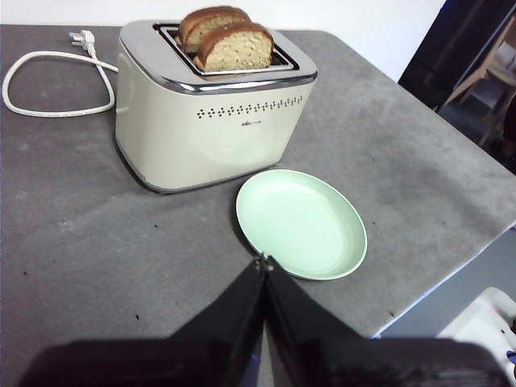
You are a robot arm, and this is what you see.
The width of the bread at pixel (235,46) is 5.0 centimeters.
